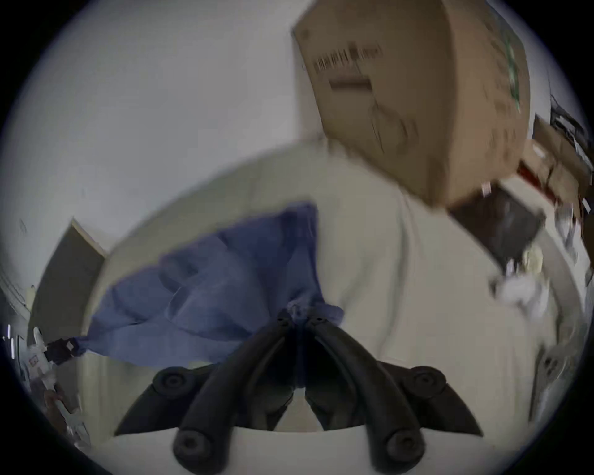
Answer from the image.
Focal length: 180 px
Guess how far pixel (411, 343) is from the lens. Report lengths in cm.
13.0 cm
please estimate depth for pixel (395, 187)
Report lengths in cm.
28.0 cm
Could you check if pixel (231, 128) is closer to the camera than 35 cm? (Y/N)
N
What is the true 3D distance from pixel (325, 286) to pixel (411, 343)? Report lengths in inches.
4.7 in
